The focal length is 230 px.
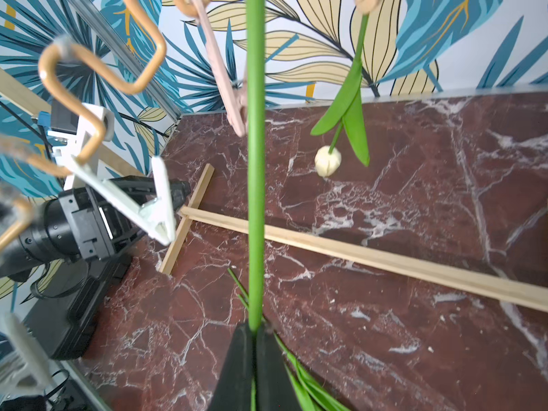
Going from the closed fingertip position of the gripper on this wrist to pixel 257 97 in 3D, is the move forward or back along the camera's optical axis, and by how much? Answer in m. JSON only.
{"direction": "back", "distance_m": 0.033}

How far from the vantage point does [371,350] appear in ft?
1.097

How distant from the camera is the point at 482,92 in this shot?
452mm

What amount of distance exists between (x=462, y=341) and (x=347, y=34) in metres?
0.494

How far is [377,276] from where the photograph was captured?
1.218 feet

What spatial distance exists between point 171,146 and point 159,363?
0.571m

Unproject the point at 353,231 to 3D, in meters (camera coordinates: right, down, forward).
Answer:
(0.134, 0.041, 0.413)

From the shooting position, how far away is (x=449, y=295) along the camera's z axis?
0.335 m

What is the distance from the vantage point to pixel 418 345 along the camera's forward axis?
0.322m

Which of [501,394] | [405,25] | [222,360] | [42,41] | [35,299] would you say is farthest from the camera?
[35,299]

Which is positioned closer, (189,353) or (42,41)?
(189,353)

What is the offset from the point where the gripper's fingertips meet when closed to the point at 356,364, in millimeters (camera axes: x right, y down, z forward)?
(120, 154, 237)

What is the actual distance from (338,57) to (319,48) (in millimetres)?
43

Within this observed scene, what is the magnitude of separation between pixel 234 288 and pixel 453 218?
37.3 centimetres

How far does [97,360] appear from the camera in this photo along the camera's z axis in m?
0.469

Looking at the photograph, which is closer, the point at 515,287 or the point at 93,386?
the point at 515,287

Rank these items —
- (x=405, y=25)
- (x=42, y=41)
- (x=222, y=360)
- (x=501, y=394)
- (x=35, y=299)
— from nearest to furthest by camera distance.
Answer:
(x=501, y=394), (x=222, y=360), (x=405, y=25), (x=42, y=41), (x=35, y=299)

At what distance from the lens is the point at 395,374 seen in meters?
0.316

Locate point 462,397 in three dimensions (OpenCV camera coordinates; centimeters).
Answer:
(21.3, 20.4, 29.1)

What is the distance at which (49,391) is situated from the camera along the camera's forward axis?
17.60 inches

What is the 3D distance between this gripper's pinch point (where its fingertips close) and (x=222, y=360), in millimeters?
362

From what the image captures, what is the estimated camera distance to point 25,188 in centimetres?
49.9

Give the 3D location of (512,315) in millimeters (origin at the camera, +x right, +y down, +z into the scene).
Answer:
(281, 122, 309)

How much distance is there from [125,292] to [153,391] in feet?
0.723

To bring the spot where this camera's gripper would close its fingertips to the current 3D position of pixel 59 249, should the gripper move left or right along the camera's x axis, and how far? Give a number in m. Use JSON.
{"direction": "left", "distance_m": 0.204}

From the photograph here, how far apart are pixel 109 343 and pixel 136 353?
0.295ft

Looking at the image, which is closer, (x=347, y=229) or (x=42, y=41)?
(x=347, y=229)
